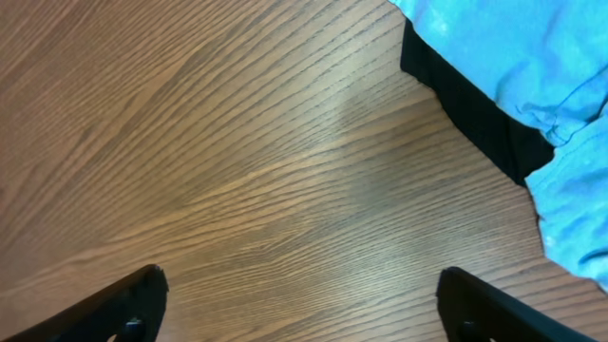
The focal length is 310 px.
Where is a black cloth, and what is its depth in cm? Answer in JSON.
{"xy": [511, 142], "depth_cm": 22.1}
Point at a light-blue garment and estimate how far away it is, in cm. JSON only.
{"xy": [526, 47], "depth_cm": 19.7}
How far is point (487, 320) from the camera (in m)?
0.070
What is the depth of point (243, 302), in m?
0.348
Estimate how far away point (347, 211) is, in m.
0.282
